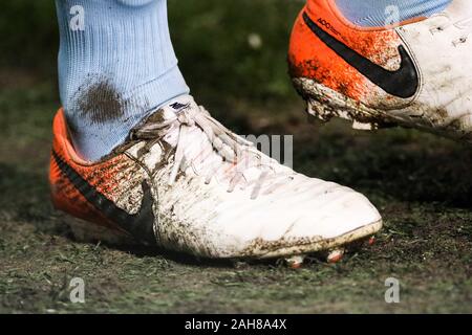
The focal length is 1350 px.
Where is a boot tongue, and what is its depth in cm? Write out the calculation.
Location: (171, 114)
Endpoints: (164, 139), (186, 94)
Apparent span = √((186 − 164)² + (139 − 94)²) = 50 px
Real span ≈ 4.1 cm
Distance from the camera = focal length × real span ÷ apparent span = 1350 × 4.1 ÷ 50 = 110.7 cm
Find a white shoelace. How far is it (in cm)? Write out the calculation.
Location: (219, 143)
Endpoints: (148, 123), (284, 179)
Apparent span = √((284 − 148)² + (179 − 123)²) = 147 px
Real span ≈ 12.0 cm
Distance from the camera = focal length × real span ÷ apparent span = 1350 × 12.0 ÷ 147 = 110.2 cm
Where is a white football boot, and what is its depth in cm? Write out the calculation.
Location: (208, 191)
Endpoints: (54, 162), (381, 225)
Apparent span = √((381 − 54)² + (225 − 162)²) = 333 px
Real span ≈ 26.7 cm
Distance from the camera = focal length × real span ÷ apparent span = 1350 × 26.7 ÷ 333 = 108.2 cm
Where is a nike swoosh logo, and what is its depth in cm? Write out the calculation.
Location: (372, 70)
Endpoints: (303, 19), (416, 88)
Apparent span = √((416 − 303)² + (88 − 19)²) = 132 px
Real span ≈ 11.3 cm
Distance from the camera = focal length × real span ÷ apparent span = 1350 × 11.3 ÷ 132 = 115.6 cm
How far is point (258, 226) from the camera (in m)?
1.042
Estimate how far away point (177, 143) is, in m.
1.094
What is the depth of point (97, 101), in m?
1.122
